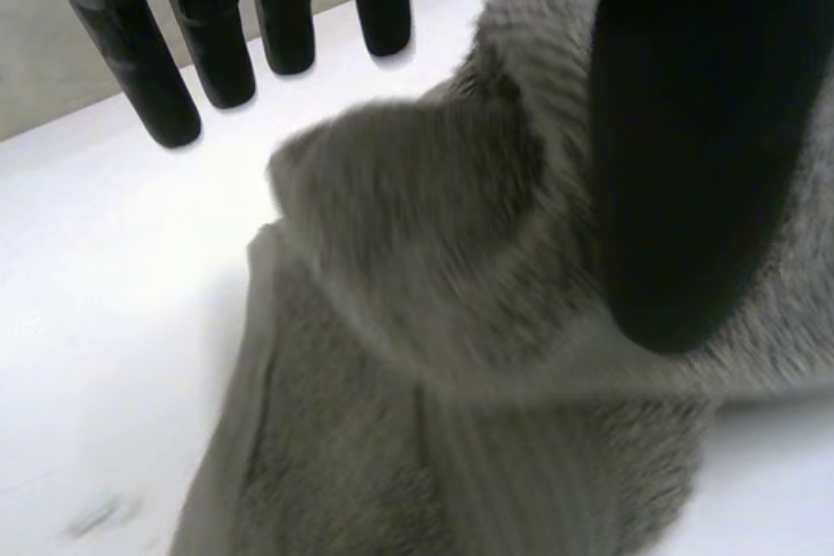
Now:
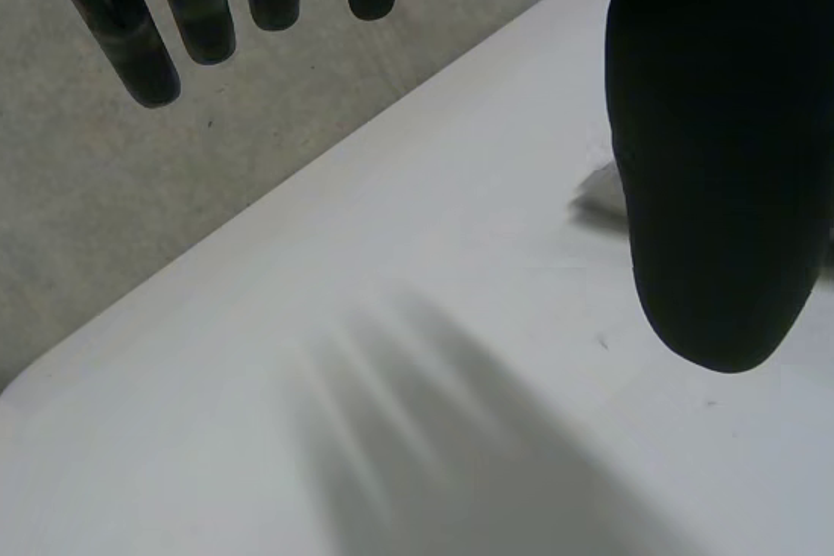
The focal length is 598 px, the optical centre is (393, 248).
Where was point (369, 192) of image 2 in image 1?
[328, 67]
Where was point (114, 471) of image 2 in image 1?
[8, 266]
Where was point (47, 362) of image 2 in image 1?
out of view
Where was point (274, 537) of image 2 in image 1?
[117, 348]
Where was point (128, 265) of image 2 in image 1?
[83, 81]
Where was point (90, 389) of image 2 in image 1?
[14, 190]
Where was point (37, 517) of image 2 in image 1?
out of view
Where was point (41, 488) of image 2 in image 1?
out of view
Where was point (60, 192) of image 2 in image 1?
out of view
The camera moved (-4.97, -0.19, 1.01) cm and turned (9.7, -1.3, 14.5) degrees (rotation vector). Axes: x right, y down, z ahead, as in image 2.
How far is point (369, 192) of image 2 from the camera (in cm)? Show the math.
In image 1: (328, 67)
Lens distortion: small
Corrected for the turn = (328, 67) rotated by (-9.7, 1.3, -14.5) degrees = (314, 192)
Parallax in x = 314 - 369 = -55 px
Pixels from centre = 314 - 393 = -79 px
Depth = (focal length * move right - pixels from centre * move ahead) / parallax = (598 * (-4.97) - (-79) * 1.01) / (-55) = (-2972.06 - (-79.79)) / (-55) = -2892.27 / (-55) = 52.6 cm
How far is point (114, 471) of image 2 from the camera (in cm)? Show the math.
In image 1: (8, 266)
Lens distortion: small
Corrected for the turn = (8, 266) rotated by (-9.7, 1.3, -14.5) degrees = (44, 464)
Parallax in x = 44 - 114 = -70 px
Pixels from centre = 44 - 393 = -349 px
Depth = (focal length * move right - pixels from centre * move ahead) / parallax = (598 * (-4.97) - (-349) * 1.01) / (-70) = (-2972.06 - (-352.49)) / (-70) = -2619.57 / (-70) = 37.4 cm
